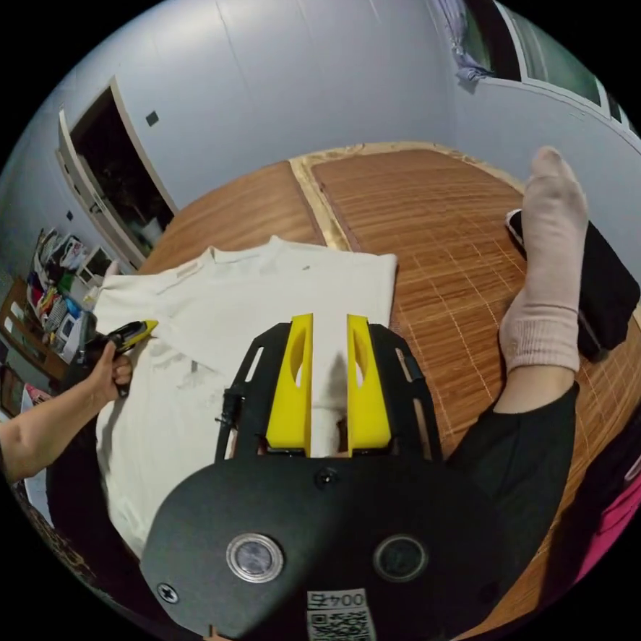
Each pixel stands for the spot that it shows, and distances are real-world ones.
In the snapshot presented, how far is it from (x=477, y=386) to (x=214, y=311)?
49.1cm

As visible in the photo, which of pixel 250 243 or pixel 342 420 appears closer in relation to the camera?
pixel 342 420

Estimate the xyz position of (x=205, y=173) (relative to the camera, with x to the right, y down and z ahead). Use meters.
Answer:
(-1.093, -1.374, 1.426)

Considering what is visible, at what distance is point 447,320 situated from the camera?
27.0 centimetres

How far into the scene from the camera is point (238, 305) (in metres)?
0.39

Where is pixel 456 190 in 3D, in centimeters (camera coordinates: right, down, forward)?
(44.1, -43.4, 49.1)

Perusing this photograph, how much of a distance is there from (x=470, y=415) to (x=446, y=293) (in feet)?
0.65

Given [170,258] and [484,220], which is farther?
[170,258]

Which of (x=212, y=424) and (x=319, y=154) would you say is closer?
(x=212, y=424)

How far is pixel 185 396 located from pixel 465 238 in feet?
2.15

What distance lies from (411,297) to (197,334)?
0.42 m

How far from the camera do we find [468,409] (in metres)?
0.20

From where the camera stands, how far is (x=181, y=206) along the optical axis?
162.5cm

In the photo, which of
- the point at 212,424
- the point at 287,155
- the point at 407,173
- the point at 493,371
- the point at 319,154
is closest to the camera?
the point at 493,371

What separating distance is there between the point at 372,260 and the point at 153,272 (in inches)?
33.94

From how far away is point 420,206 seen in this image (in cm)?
45.9

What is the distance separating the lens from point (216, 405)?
28.5 centimetres

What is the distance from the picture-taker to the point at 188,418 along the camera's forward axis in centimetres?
28.3

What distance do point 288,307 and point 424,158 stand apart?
3.389 ft

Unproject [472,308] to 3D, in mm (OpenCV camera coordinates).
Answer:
(245, -21, 270)

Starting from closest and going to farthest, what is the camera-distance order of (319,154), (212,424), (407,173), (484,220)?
(212,424), (484,220), (407,173), (319,154)

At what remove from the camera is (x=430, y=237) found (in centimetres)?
37.8

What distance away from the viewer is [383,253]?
376 millimetres
